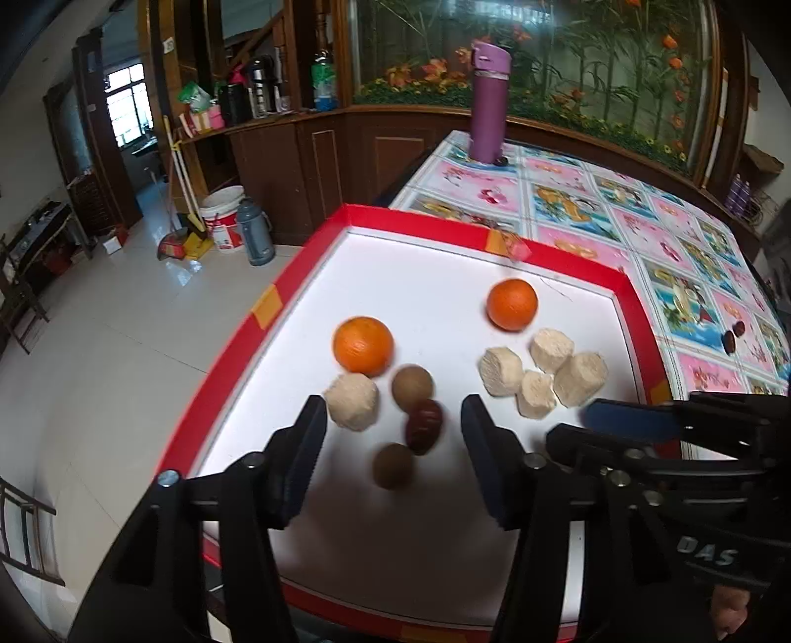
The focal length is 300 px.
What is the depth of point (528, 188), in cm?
37.0
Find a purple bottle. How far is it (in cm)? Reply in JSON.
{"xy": [493, 119], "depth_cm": 38.6}
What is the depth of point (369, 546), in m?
0.104
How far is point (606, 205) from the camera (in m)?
0.360
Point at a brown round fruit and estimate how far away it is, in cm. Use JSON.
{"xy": [413, 385], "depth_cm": 13.7}
